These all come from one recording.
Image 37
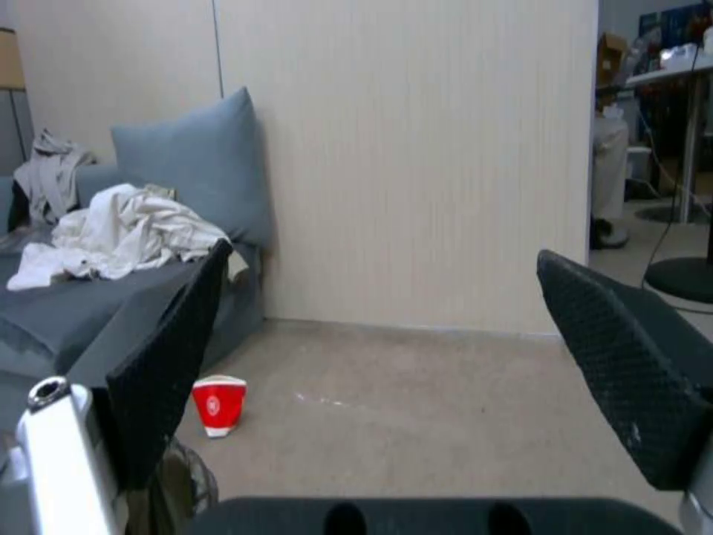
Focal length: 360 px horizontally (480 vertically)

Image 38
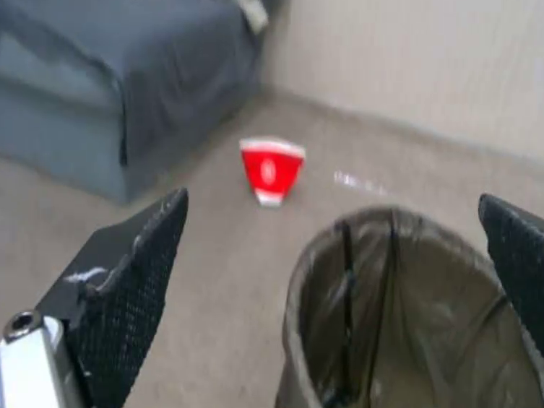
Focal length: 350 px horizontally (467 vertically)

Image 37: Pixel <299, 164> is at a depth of 1.37 metres.
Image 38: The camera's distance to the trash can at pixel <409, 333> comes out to 0.42 metres.
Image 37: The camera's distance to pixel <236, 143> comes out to 1.31 metres.
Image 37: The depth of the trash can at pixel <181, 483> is 0.44 metres.
